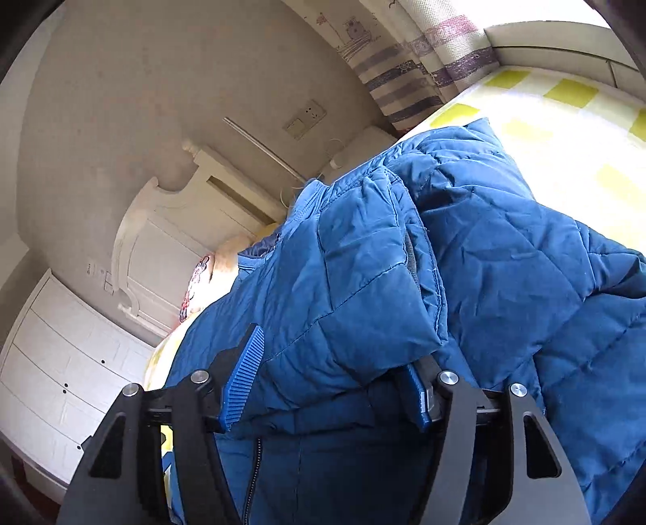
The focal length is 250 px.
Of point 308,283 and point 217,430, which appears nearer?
point 217,430

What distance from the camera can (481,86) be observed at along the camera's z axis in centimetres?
22.0

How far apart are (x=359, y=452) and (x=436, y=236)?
0.113 meters

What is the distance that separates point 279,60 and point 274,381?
3.419ft

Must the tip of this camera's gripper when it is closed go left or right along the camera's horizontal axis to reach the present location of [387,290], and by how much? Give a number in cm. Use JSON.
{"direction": "right", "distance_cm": 2.2}

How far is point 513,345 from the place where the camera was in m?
0.073

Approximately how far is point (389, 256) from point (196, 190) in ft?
3.730

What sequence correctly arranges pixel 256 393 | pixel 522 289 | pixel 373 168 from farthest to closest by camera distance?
1. pixel 373 168
2. pixel 256 393
3. pixel 522 289

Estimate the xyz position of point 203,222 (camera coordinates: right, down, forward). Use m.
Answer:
(-0.599, -0.218, 1.101)

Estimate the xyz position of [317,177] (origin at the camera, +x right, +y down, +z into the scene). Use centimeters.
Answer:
(-3.5, -37.2, 99.1)

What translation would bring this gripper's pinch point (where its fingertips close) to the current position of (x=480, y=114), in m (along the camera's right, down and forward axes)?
(0.170, -0.205, 0.068)

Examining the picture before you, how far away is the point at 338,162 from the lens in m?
0.838

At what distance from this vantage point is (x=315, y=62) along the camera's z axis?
2.346ft

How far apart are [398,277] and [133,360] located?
2.548 metres

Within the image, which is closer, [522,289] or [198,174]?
[522,289]

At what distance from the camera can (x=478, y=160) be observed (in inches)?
4.82

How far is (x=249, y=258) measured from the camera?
0.381m

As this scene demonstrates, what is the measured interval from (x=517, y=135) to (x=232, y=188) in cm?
106.1

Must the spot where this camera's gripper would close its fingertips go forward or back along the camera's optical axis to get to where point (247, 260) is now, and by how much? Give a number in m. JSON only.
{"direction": "forward", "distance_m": 0.251}

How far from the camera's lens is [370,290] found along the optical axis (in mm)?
96

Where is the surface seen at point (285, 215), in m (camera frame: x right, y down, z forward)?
(-0.180, -0.233, 1.093)

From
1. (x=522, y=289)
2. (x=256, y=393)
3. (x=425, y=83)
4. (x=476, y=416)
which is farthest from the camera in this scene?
(x=425, y=83)

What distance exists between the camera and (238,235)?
1156 mm

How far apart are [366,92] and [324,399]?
103.7 centimetres

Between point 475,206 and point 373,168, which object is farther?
point 373,168

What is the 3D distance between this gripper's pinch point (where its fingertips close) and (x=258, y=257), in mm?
268

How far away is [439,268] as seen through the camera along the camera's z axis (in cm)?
10.8
